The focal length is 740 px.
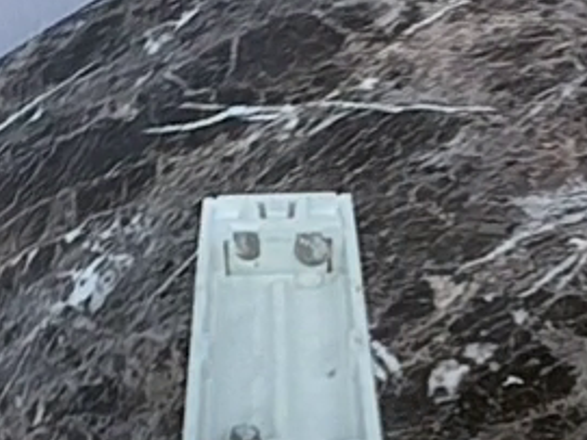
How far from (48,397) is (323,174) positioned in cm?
14.7

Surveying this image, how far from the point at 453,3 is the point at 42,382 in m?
0.275

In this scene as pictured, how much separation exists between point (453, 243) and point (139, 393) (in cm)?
13.2

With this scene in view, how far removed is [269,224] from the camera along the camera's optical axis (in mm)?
140

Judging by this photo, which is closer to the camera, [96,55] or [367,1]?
[367,1]

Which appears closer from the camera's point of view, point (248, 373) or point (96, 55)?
point (248, 373)

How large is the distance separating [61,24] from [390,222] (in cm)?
30.1

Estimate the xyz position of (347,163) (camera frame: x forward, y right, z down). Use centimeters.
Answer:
(32.0, 2.3, -2.4)

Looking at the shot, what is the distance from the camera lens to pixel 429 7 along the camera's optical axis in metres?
0.381

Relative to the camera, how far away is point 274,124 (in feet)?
1.146

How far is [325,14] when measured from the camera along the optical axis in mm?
399

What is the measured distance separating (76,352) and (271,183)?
11.0 cm

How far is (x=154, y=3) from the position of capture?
461mm

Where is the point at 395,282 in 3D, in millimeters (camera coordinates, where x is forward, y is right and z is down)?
(273, 38, 23)

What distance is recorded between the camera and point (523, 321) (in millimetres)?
249

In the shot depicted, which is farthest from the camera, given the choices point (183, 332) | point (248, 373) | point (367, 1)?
point (367, 1)

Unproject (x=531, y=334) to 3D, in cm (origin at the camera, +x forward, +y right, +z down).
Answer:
(24.5, 8.2, 3.8)

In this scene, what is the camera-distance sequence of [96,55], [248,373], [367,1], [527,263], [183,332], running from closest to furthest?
1. [248,373]
2. [527,263]
3. [183,332]
4. [367,1]
5. [96,55]

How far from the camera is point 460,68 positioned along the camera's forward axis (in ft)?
1.121

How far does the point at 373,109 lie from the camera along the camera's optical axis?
33.7 cm

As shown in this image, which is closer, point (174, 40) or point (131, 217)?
point (131, 217)

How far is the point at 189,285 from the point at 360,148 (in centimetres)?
9.5

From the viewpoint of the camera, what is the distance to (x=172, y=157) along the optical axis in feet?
1.160
